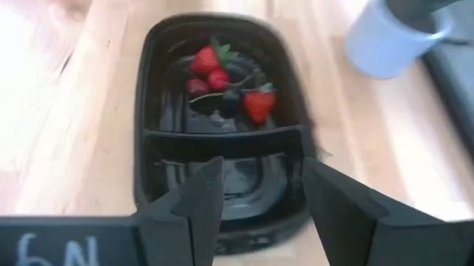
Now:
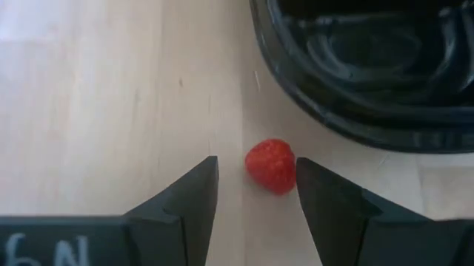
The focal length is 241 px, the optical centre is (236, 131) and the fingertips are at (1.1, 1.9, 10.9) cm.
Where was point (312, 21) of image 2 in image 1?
[171, 159]
